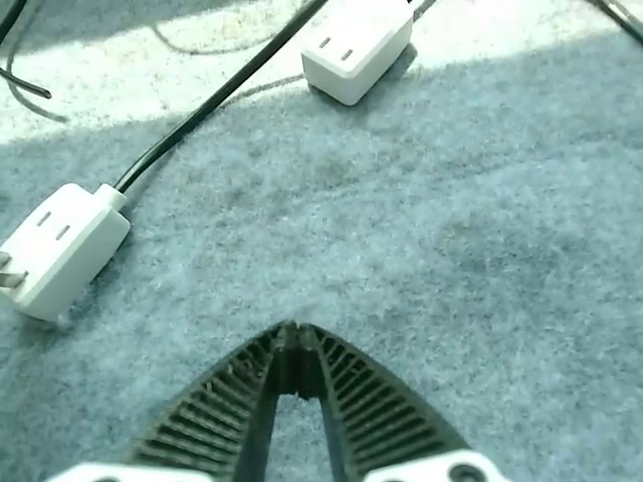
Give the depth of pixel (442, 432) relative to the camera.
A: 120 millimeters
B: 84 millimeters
B
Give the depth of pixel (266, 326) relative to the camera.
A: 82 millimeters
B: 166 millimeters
B
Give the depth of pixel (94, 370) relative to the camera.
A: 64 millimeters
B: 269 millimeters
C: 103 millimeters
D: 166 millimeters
D
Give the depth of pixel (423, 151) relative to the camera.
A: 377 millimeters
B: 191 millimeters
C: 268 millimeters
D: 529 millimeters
B
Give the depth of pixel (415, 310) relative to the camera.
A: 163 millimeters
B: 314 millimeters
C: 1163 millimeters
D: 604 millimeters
A
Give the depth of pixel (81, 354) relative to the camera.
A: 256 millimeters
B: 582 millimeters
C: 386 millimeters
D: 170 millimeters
D
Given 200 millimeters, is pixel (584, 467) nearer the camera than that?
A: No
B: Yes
B
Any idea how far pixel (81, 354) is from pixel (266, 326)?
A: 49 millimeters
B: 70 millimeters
B
